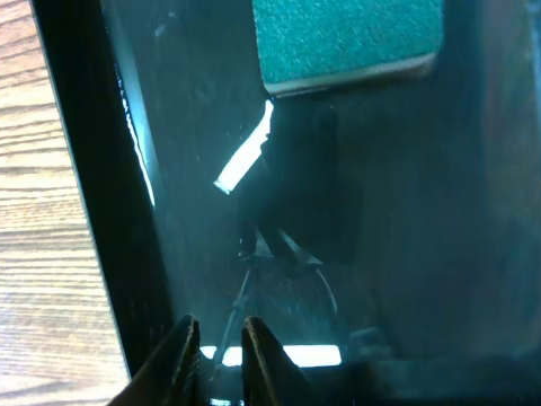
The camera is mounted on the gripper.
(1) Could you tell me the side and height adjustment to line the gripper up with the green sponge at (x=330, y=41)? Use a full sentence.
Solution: For a straight-on approach to the green sponge at (x=330, y=41), shift the end effector 36 mm to the right and 69 mm up.
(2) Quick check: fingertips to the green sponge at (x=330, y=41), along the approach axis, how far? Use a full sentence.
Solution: Along the tool axis, the green sponge at (x=330, y=41) sits beyond the tool tip by 55 mm.
